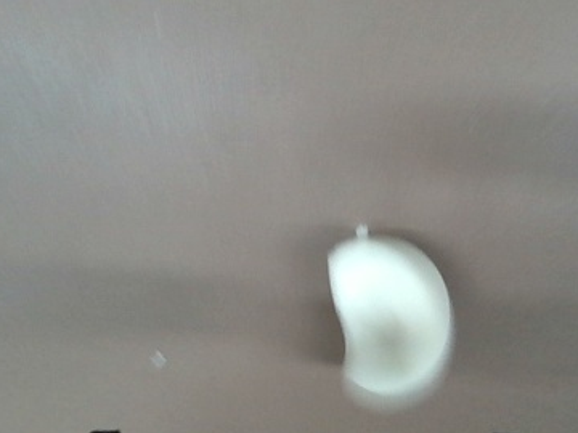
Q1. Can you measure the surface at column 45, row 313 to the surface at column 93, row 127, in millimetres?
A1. 85

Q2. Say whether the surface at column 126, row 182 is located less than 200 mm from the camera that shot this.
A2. Nope

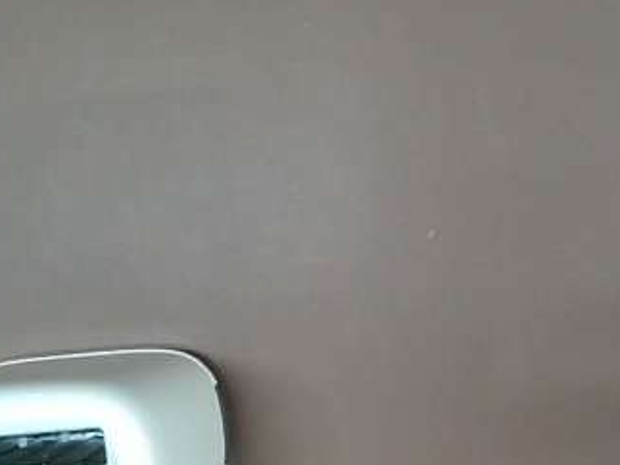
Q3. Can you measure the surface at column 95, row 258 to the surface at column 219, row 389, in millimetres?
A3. 154

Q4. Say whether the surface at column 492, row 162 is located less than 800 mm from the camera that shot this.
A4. Yep

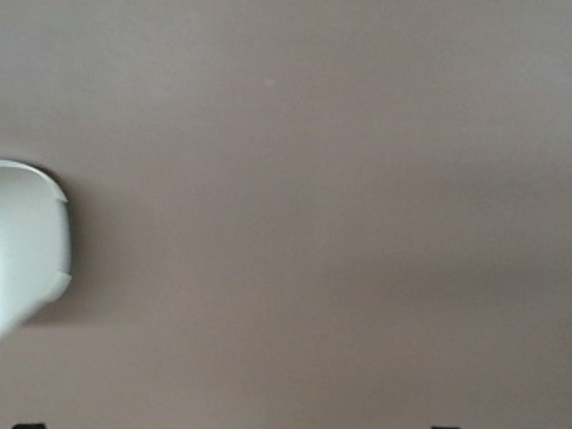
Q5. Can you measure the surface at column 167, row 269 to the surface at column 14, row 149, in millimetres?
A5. 182

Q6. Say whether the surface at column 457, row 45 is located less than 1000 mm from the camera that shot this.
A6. Yep

